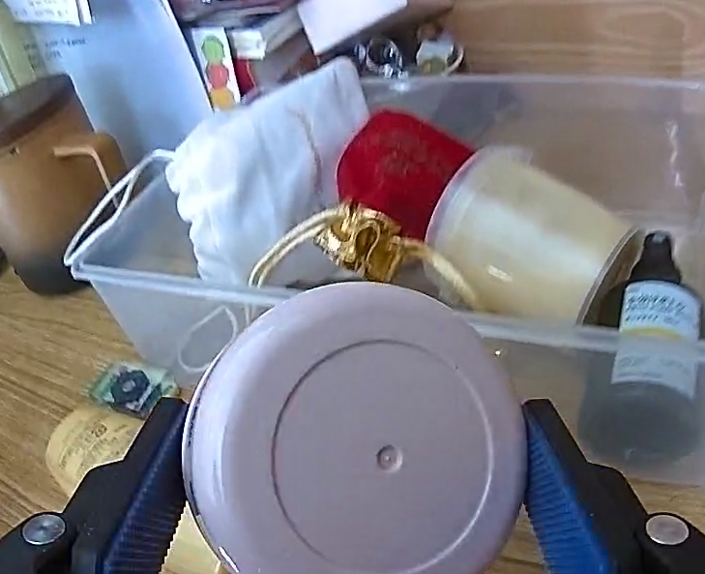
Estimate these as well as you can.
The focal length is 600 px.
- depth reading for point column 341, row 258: 238 mm
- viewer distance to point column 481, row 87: 268 mm
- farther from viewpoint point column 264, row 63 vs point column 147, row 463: point column 264, row 63
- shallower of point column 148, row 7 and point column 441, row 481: point column 441, row 481
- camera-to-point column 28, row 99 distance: 297 mm
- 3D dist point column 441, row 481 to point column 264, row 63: 311 mm
